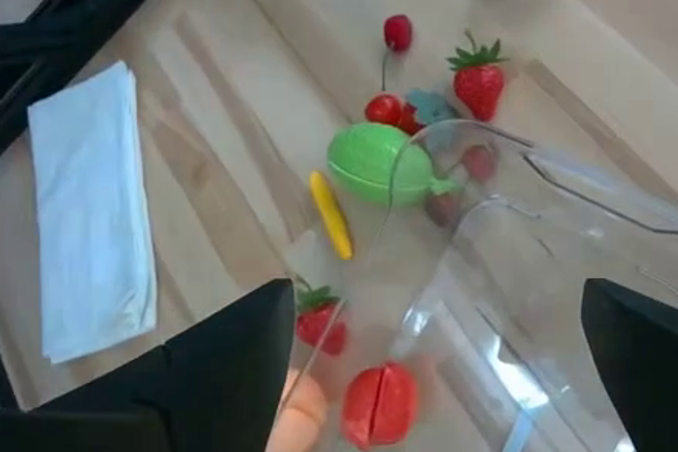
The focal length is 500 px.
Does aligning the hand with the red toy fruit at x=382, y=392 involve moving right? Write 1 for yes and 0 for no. 0
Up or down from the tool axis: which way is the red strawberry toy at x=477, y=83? up
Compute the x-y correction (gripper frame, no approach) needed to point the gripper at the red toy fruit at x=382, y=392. 0.9 inches to the left, 5.2 inches down
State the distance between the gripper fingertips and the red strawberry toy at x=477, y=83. approx. 8.8 inches
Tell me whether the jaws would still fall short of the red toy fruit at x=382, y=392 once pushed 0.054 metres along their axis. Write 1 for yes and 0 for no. 1
